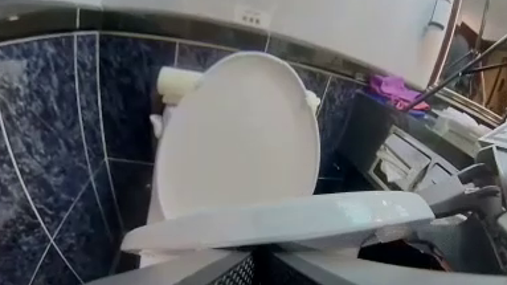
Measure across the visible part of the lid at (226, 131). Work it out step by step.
True size ≈ 31.5 cm
Endpoints: (161, 142), (314, 117)
Size in the image = √((314 - 161)² + (142 - 117)²) = 155 px
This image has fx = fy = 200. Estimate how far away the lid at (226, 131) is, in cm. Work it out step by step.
Distance from the camera = focal length · true size / size in the image = 200 · 31.5 / 155 = 40.6 cm
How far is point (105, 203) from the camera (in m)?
0.593
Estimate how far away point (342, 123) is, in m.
0.693
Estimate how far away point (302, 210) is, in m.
0.083
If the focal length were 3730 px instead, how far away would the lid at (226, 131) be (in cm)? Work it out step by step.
Distance from the camera = focal length · true size / size in the image = 3730 · 31.5 / 155 = 758.0 cm
